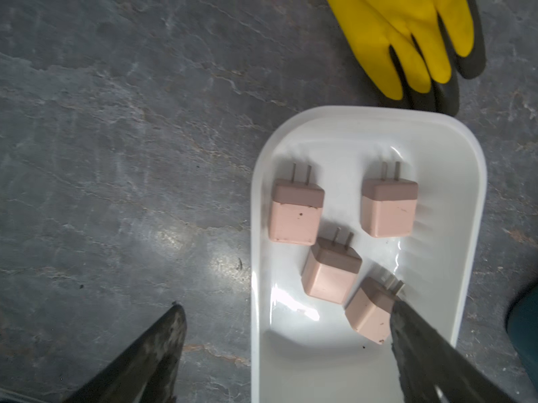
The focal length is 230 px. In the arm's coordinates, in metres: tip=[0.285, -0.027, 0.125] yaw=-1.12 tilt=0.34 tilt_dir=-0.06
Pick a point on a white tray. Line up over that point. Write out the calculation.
White tray: at (314, 361)
Going straight down, the gripper lands at: (263, 235)
Gap right in the picture ≈ 0.051 m
Gap up in the picture ≈ -0.131 m
Picture right, in the arm's axes = (cos(yaw), sin(yaw)) = (cos(-1.12), sin(-1.12)) = (0.436, -0.900)
Picture up, in the arm's axes = (-sin(yaw), cos(yaw)) = (0.900, 0.436)
Move = gap right * picture right + gap up * picture up = 0.051 * (0.436, -0.900) + (-0.131) * (0.900, 0.436) = (-0.096, -0.103) m
Target = tip + move = (0.285, -0.027) + (-0.096, -0.103) = (0.189, -0.130) m
Length of the move = sqrt((-0.096)^2 + (-0.103)^2) = 0.141 m
Lined up already (within 0.02 m)? 0.141 >= 0.02, so no
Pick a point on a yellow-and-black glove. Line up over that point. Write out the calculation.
Yellow-and-black glove: at (408, 38)
Going straight down, the gripper lands at: (263, 235)
Gap right in the picture ≈ 0.115 m
Gap up in the picture ≈ 0.150 m
Picture right, in the arm's axes = (cos(yaw), sin(yaw)) = (cos(-1.12), sin(-1.12)) = (0.436, -0.900)
Picture up, in the arm's axes = (-sin(yaw), cos(yaw)) = (0.900, 0.436)
Move = gap right * picture right + gap up * picture up = 0.115 * (0.436, -0.900) + 0.150 * (0.900, 0.436) = (0.185, -0.038) m
Target = tip + move = (0.285, -0.027) + (0.185, -0.038) = (0.470, -0.065) m
Length of the move = sqrt(0.185^2 + (-0.038)^2) = 0.189 m
Lined up already (within 0.02 m)? 0.189 >= 0.02, so no
